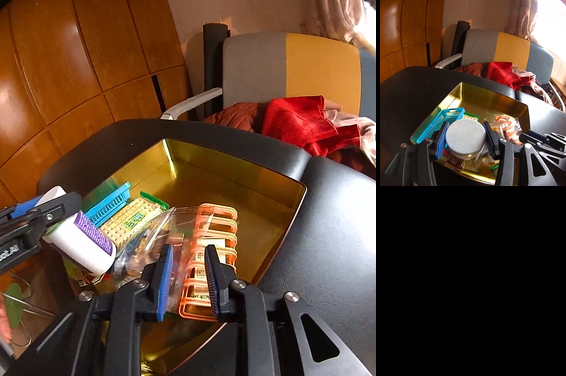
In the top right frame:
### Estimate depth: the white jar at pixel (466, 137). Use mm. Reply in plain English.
Roughly 90mm from the viewpoint.

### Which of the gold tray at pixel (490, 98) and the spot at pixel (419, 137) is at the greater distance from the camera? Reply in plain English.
The gold tray at pixel (490, 98).

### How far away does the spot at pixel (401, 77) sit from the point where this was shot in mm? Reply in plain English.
Approximately 450mm.

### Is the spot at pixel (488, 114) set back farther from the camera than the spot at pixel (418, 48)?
No

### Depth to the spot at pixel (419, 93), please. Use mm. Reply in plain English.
The depth is 343mm.

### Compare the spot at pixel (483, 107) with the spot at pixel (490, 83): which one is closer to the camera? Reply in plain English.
That would be the spot at pixel (483, 107).

